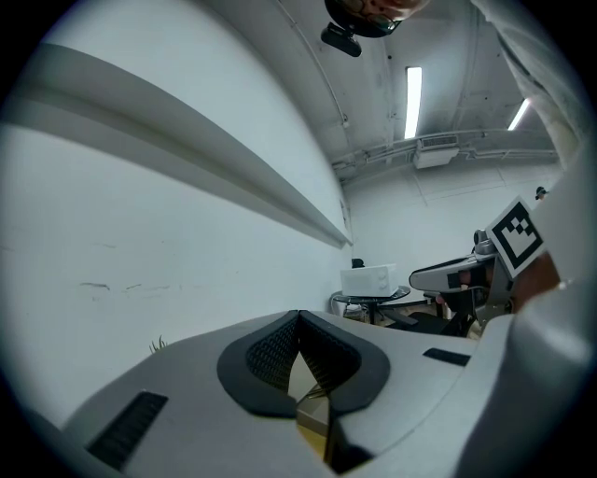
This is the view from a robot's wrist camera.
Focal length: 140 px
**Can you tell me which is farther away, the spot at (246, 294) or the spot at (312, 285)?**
spot at (312, 285)

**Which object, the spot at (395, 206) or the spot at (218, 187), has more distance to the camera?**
spot at (395, 206)

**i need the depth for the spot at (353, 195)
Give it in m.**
3.45

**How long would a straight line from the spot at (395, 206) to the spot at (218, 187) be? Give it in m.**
3.50

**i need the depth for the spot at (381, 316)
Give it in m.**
2.04

